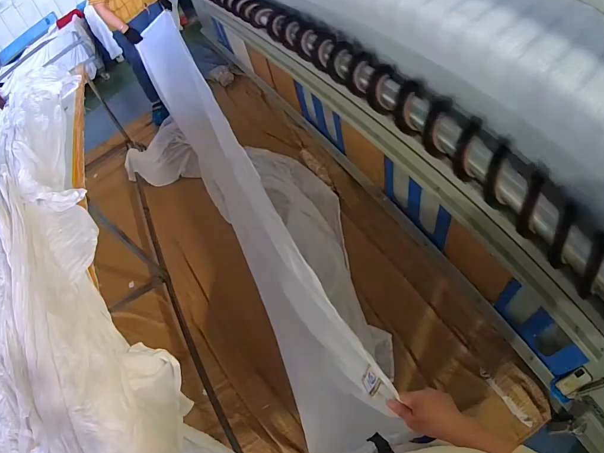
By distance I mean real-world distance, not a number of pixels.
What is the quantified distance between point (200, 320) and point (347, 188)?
0.976 meters

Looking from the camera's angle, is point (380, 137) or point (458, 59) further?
point (380, 137)

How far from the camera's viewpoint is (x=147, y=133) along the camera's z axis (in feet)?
8.245

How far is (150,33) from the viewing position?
6.862 feet

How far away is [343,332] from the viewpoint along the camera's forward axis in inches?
28.41

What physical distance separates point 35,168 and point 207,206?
3.789 ft

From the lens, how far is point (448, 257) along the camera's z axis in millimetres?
1452

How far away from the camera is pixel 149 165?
7.479 feet

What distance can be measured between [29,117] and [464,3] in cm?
171.4

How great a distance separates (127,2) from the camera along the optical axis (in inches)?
74.11

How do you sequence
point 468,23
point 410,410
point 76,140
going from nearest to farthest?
point 410,410 → point 468,23 → point 76,140

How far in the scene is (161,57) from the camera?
2.138 metres

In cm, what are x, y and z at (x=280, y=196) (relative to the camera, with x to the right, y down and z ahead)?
(-11.4, -15.9, 192.7)

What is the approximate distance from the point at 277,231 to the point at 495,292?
852 millimetres

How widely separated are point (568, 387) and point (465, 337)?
51.1 cm

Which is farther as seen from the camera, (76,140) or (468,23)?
(76,140)

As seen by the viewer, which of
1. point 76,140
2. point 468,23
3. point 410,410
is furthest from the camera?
point 76,140

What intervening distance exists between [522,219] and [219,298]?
4.479ft

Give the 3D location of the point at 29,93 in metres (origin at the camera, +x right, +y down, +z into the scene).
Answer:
(-1.418, -0.653, 1.395)

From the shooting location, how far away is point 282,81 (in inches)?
81.22

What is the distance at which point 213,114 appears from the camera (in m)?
1.902

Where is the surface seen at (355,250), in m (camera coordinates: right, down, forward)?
(0.248, 0.113, 1.670)

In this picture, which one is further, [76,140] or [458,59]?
[76,140]
